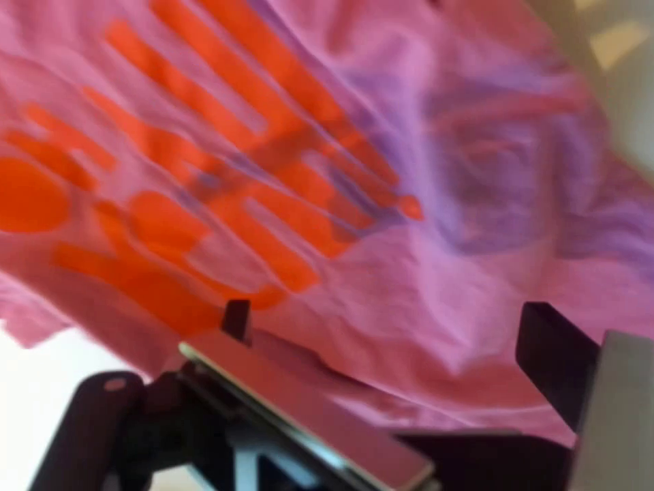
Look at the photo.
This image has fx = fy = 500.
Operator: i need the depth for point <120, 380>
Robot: ~10.0 cm
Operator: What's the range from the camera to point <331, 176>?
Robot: ~18.3 cm
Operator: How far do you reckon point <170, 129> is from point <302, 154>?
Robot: ~4.8 cm
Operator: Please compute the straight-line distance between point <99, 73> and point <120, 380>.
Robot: ~11.8 cm
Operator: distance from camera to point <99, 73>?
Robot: ~17.0 cm
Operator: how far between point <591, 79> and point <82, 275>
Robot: ~20.5 cm
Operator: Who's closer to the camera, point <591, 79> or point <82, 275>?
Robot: point <591, 79>
